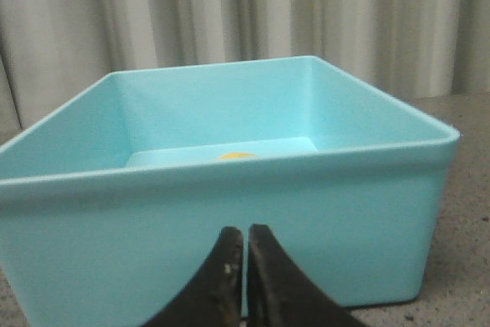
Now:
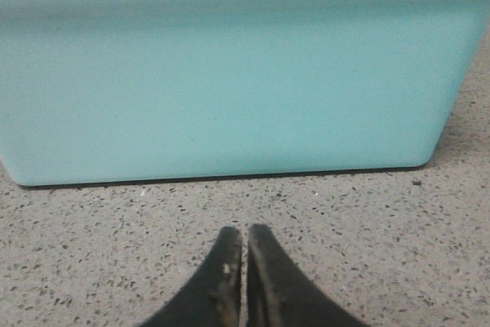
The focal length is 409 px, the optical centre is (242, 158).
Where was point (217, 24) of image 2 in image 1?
[215, 197]
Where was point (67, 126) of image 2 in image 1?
[87, 285]
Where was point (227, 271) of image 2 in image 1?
on the gripper
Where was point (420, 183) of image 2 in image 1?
[412, 318]
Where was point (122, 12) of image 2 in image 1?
[138, 194]
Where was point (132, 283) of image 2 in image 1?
out of view
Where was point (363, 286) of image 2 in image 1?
out of view
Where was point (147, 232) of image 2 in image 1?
out of view
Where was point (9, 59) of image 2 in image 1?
[42, 235]
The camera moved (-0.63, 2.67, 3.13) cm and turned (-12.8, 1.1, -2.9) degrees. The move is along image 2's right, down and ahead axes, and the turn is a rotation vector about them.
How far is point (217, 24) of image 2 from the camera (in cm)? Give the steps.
In image 1: (215, 197)
Lens distortion: small
With the camera's turn undone = (215, 197) rotated by (12.8, -1.1, 2.9) degrees = (207, 104)
Shift in y = 104 - 24 = 80 px
Pixels from centre = 104 - 158 = -54 px
Depth = (focal length * move down - pixels from centre * move ahead) / shift = (409 * 2.67 - (-54) * 3.13) / 80 = (1092.03 - (-169.02)) / 80 = 1261.05 / 80 = 15.8 cm
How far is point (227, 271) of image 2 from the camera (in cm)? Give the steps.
In image 1: it moves with the camera, so can't triangulate
Depth by eye ≈ 8.5 cm
